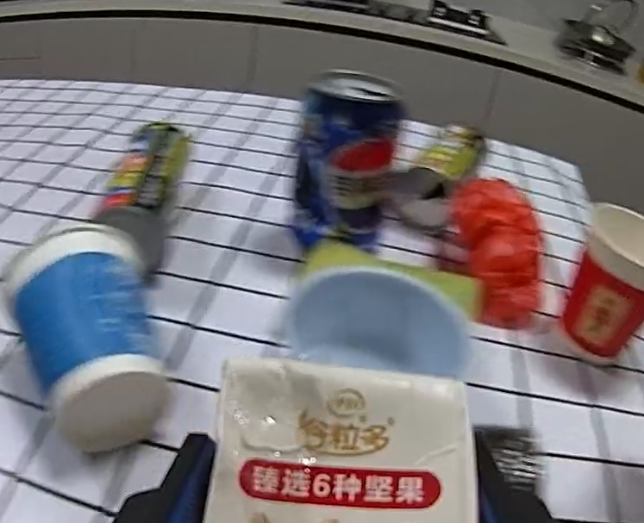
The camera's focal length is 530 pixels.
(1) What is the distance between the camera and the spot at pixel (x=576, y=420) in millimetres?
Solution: 250
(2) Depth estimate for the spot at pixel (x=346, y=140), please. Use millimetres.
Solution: 286
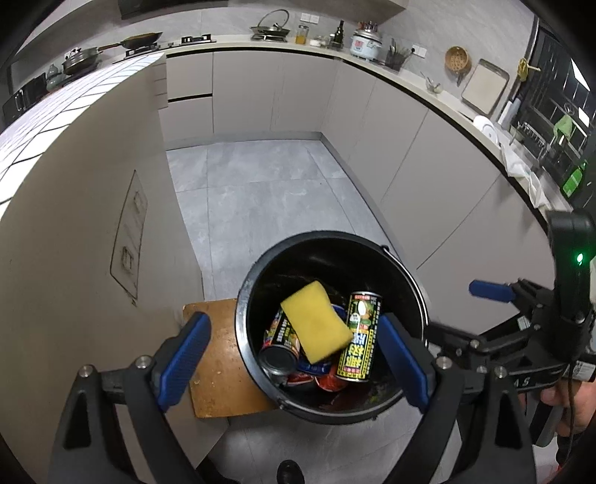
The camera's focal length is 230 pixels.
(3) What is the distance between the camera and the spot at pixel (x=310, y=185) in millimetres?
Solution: 1403
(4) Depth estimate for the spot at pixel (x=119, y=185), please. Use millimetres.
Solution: 220
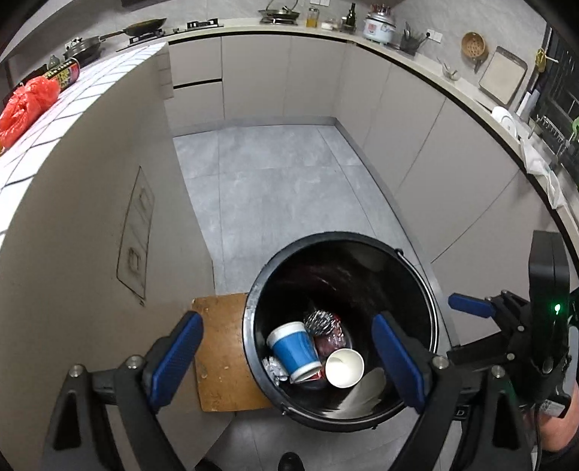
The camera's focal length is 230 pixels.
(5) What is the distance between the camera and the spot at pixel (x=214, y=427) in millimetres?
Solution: 371
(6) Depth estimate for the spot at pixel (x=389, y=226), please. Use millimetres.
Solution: 1212
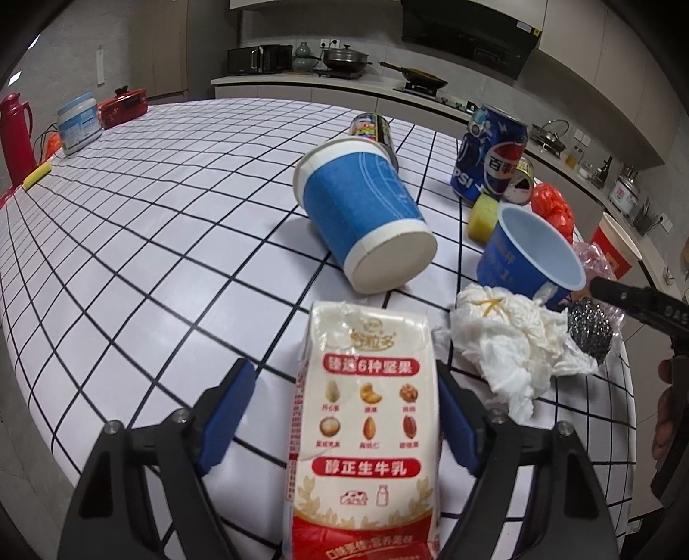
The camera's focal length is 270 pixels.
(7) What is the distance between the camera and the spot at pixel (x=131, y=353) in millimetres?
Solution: 112
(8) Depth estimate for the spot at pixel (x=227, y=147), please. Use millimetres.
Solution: 277
